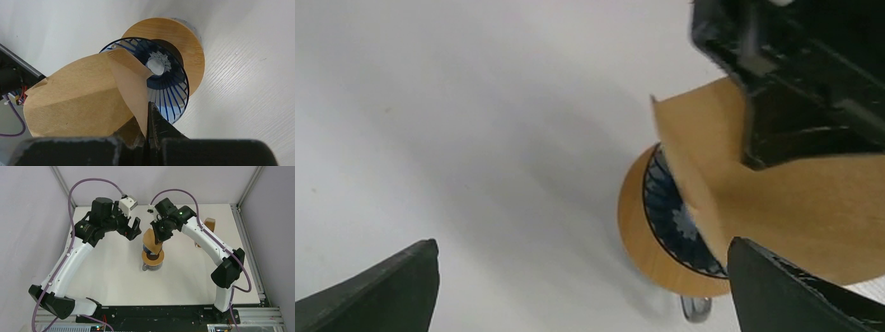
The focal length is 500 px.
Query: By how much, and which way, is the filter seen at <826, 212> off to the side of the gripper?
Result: The lateral move that lines the hand up with the filter seen at <826, 212> is 4.7 inches right.
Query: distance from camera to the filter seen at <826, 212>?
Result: The filter seen at <826, 212> is at a depth of 9.6 inches.
